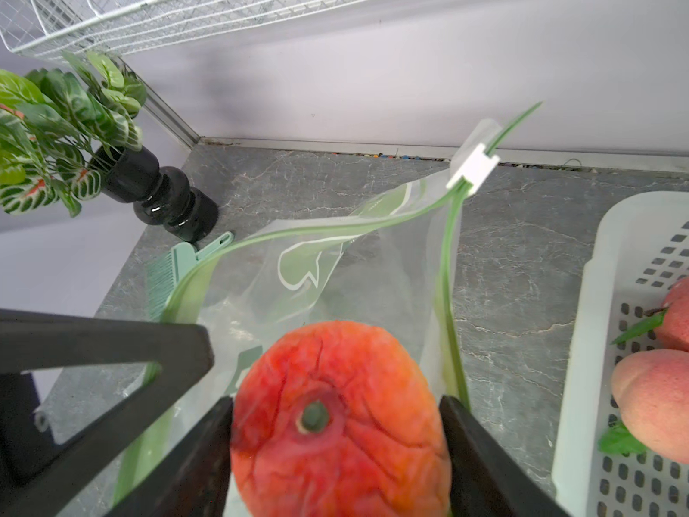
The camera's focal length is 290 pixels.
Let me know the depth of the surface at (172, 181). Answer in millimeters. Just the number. 471
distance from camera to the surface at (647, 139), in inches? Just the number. 12.2
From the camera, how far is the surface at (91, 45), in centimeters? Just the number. 28.6
